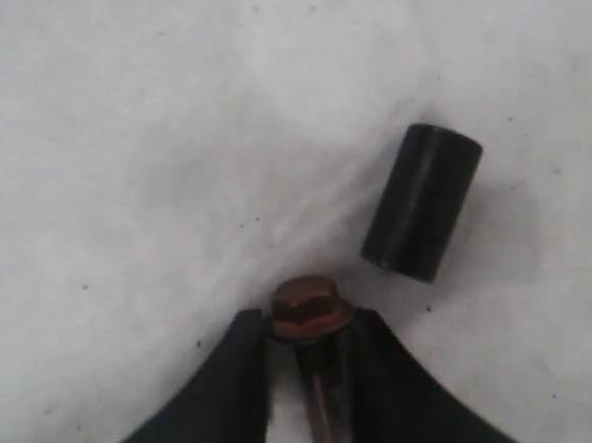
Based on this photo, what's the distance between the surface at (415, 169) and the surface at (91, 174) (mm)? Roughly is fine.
70 millimetres

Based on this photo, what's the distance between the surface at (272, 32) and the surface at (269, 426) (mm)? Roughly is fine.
92 millimetres

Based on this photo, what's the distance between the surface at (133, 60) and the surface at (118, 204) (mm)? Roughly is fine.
31 millimetres

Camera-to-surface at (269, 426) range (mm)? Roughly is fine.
124 millimetres

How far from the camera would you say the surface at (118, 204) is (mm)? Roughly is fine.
112 millimetres

